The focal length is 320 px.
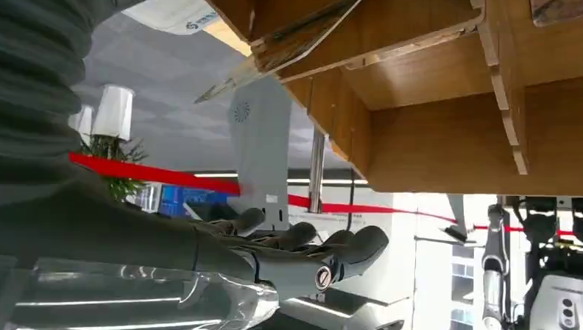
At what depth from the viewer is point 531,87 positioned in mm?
180

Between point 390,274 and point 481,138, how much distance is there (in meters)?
5.437

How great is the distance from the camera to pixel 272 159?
4.298ft

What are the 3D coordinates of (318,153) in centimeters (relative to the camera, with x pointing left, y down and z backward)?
(-13.5, -5.8, -160.2)

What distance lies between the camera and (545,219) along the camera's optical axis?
1491 mm

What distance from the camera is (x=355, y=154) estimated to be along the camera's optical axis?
22.8 cm

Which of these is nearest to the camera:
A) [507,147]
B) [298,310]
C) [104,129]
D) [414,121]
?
[507,147]

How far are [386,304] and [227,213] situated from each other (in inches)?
184.35

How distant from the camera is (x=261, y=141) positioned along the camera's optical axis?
1.278 metres

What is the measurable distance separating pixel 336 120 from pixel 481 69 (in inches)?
3.49

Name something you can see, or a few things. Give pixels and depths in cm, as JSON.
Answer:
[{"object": "cardboard box", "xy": [436, 131], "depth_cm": 21.1}, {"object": "white sheet", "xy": [177, 9], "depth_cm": 22.4}]

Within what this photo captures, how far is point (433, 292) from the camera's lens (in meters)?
5.478

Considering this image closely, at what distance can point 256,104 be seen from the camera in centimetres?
128.5

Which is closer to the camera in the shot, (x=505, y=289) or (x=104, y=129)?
(x=505, y=289)

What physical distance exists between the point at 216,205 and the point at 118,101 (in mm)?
1917

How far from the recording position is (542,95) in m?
0.175

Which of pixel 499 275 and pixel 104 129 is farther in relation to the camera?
pixel 104 129

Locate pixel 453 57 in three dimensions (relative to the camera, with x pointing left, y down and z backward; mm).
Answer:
(-92, -62, -180)
